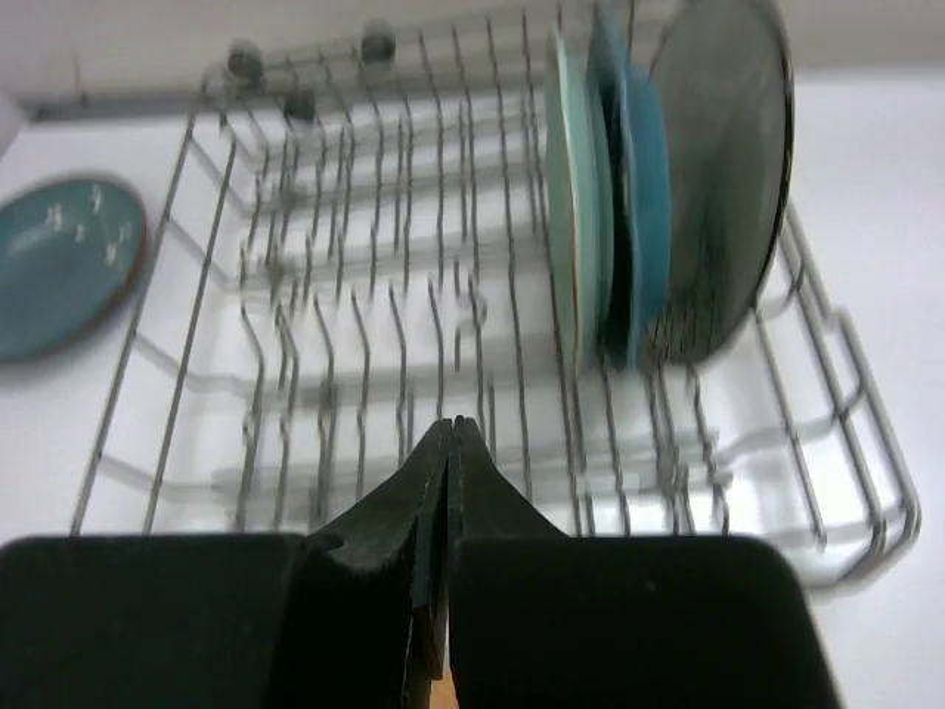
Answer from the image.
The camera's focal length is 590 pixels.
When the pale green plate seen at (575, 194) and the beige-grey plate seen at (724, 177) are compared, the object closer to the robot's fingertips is the pale green plate.
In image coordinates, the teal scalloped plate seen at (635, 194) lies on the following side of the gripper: right.
